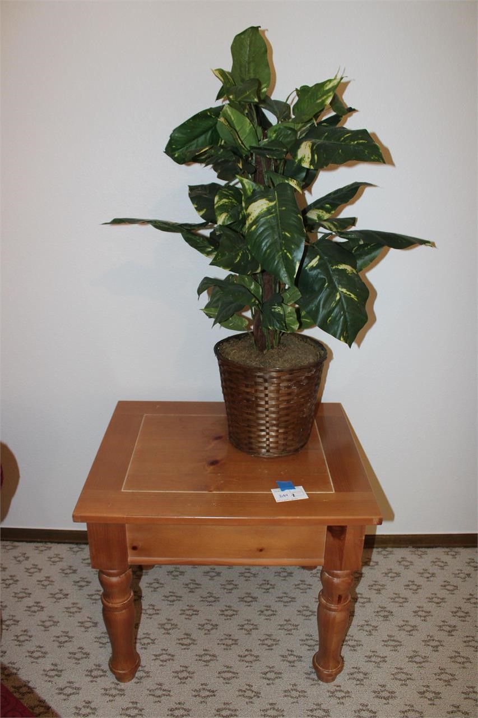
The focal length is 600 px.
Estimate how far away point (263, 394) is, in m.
1.38
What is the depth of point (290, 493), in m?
1.29
